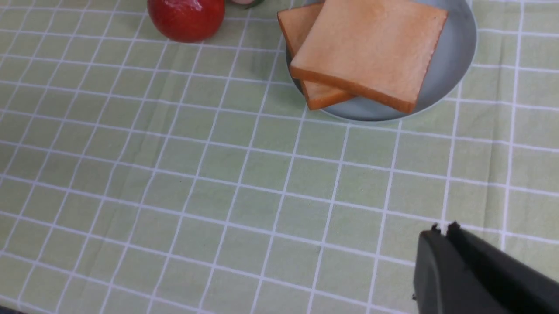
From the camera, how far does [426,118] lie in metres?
0.379

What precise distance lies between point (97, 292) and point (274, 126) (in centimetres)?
24.0

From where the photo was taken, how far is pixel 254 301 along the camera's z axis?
1.155ft

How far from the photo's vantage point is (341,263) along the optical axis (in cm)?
34.8

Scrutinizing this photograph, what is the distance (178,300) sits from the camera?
36.8 centimetres

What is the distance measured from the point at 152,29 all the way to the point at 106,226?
0.255m

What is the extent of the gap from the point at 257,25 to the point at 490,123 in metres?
0.276

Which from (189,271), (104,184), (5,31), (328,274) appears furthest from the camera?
(5,31)

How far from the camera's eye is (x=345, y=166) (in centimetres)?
38.0

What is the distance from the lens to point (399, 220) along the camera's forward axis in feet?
1.148

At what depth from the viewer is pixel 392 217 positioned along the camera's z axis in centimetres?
35.3

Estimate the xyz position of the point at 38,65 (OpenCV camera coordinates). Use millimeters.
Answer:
(-334, -133, 532)

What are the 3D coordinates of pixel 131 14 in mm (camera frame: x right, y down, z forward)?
(-207, -198, 525)

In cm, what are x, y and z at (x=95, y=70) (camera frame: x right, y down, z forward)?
(-24.2, -11.8, 50.3)

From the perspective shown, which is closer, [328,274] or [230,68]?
[328,274]

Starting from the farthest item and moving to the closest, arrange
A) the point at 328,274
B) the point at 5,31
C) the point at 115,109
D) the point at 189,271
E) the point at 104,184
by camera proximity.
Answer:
the point at 5,31 > the point at 115,109 > the point at 104,184 > the point at 189,271 > the point at 328,274

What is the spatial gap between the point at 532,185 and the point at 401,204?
108mm

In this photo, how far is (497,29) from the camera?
39.5cm

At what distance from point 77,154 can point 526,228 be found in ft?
1.516

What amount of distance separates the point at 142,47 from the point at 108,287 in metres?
0.289

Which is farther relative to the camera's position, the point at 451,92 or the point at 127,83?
the point at 127,83

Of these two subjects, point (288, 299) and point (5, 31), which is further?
point (5, 31)

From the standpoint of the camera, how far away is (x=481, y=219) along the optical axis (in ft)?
1.101
